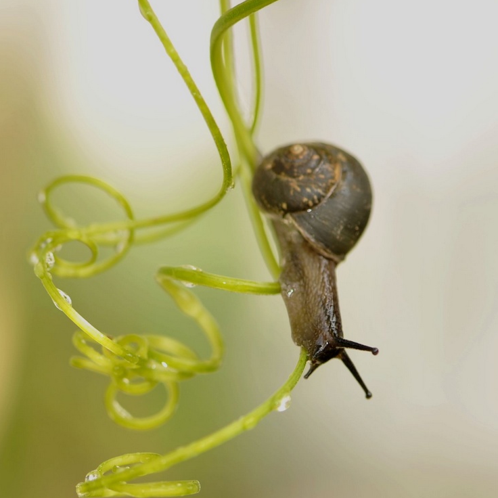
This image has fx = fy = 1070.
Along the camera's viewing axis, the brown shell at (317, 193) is 12.6 cm out.
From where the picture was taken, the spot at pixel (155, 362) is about 13.4 cm away.
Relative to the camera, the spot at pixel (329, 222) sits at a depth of 12.7 cm.
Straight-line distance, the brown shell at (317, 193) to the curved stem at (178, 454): 3.7 cm.
